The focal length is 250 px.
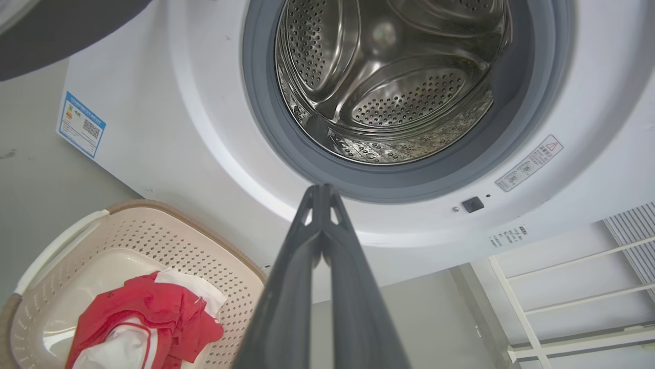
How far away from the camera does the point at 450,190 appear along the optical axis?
346 mm

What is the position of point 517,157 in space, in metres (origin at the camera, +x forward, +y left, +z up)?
(0.302, -0.232, 0.026)

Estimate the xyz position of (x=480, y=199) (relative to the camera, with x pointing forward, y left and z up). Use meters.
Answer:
(0.347, -0.214, -0.028)

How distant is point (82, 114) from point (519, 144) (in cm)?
61.0

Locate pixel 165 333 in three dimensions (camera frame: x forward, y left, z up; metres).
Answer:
(0.327, 0.212, -0.205)

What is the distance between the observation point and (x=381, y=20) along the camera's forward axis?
0.568m

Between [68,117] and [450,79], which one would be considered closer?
[68,117]

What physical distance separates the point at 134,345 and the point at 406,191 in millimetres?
401

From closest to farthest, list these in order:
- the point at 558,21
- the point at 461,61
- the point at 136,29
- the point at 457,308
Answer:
the point at 558,21 < the point at 136,29 < the point at 461,61 < the point at 457,308

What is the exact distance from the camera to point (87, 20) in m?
0.198

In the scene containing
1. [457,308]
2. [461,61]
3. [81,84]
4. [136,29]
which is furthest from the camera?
[457,308]

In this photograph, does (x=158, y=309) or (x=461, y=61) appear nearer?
(x=158, y=309)

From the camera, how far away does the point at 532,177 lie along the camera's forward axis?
0.312 meters

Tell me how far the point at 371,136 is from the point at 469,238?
1.346 feet

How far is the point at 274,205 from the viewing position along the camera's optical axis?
1.372ft

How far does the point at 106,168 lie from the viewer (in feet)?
1.459

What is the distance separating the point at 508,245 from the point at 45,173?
0.750 metres

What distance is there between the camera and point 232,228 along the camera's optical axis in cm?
47.1

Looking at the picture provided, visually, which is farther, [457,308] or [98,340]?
[457,308]

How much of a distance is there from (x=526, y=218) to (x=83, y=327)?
0.590m

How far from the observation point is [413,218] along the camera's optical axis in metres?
0.394

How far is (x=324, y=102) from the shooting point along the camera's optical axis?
0.706m

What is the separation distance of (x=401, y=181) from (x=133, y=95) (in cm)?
39.2
